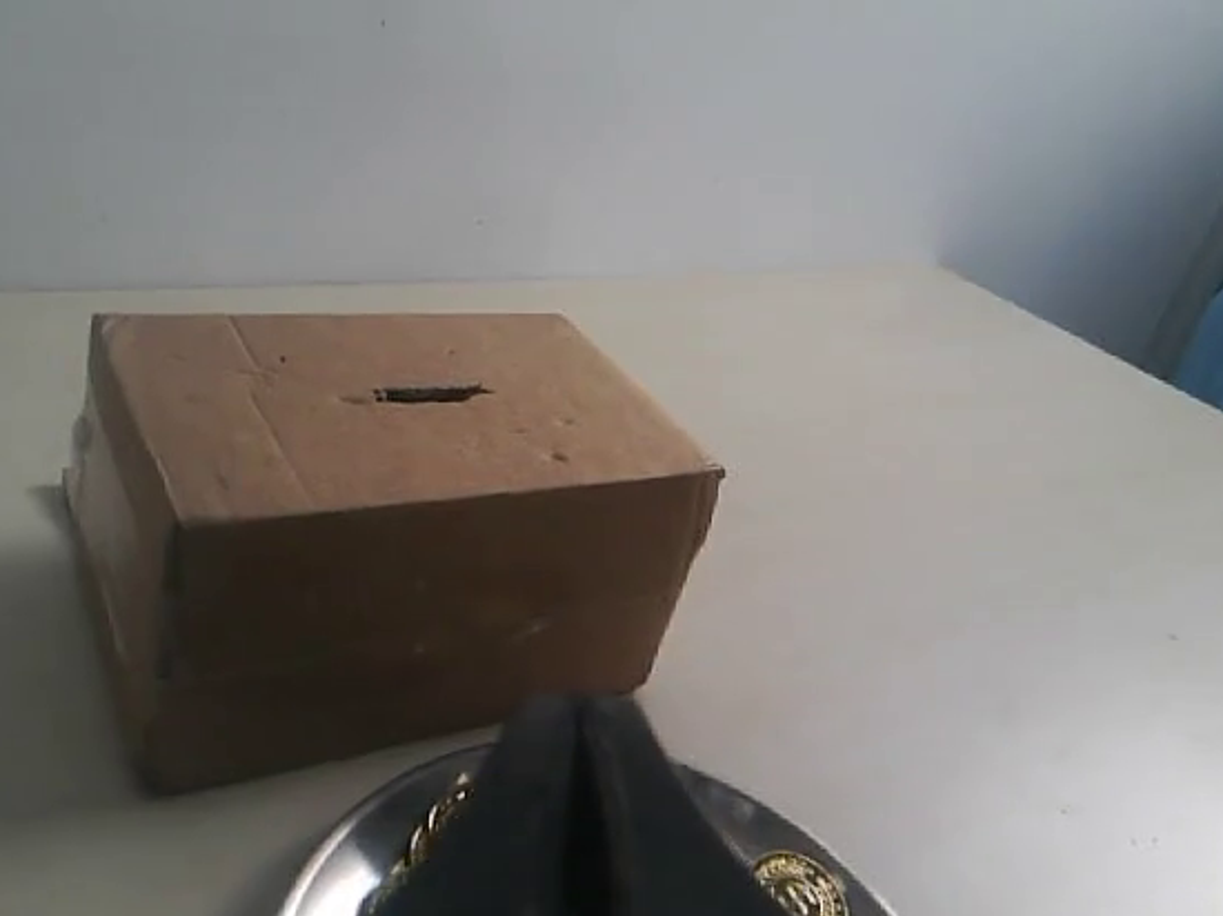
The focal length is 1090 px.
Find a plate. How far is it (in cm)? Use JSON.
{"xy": [325, 901], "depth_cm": 31.4}
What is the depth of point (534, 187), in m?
0.76
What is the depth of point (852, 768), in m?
0.43
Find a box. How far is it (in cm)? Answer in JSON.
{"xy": [381, 534], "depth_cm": 32.8}
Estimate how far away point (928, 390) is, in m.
0.79
